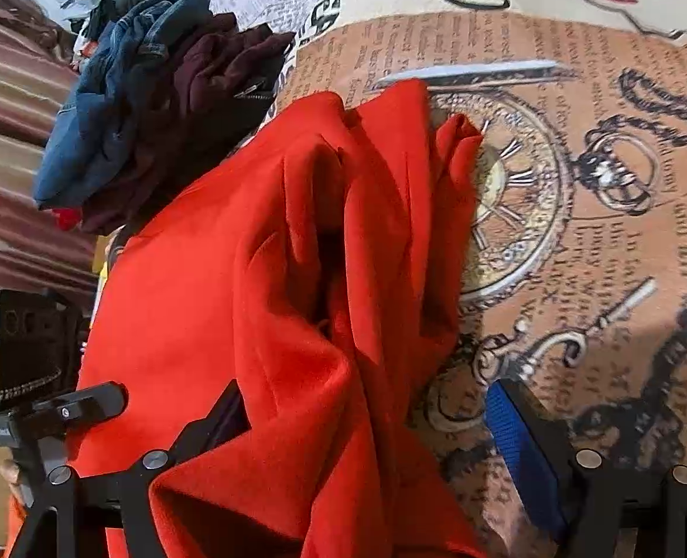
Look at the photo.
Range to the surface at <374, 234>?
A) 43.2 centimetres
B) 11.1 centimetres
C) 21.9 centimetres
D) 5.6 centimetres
B)
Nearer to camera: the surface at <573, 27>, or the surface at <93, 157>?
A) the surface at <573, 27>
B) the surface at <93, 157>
A)
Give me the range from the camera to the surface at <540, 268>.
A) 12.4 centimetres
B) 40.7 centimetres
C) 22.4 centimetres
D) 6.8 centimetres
A)
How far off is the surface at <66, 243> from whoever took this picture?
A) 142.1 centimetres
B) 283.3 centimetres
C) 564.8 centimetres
A)
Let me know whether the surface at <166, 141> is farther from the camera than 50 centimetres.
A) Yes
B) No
B)
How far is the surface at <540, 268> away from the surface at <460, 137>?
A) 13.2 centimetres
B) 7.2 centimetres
B)
